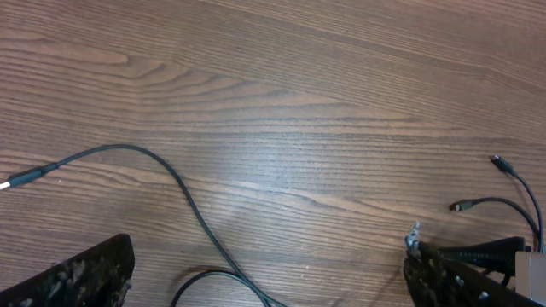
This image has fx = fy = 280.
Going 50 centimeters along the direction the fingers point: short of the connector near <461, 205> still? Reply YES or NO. NO
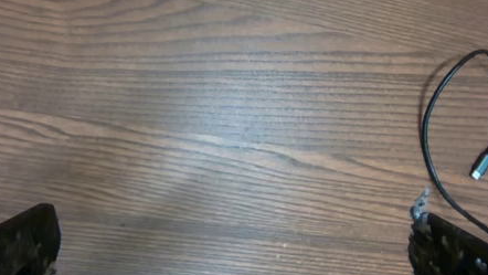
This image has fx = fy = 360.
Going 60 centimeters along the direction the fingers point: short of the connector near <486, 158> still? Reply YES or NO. NO
